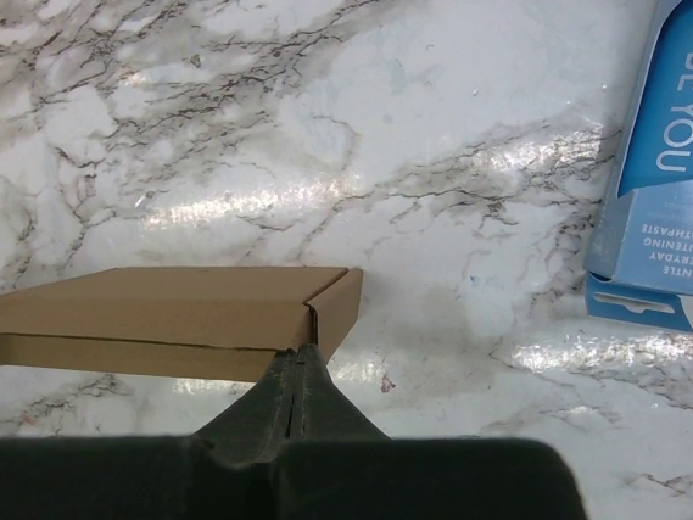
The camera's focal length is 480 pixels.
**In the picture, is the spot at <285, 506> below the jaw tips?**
Yes.

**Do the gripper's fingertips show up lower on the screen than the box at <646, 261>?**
Yes.

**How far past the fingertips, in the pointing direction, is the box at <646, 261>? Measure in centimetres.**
For the fingertips to be even with the box at <646, 261>, the arm must advance 3.7 centimetres.

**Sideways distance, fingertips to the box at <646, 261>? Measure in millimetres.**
Compared with the fingertips, the box at <646, 261> sits off to the side by 123 millimetres to the right.

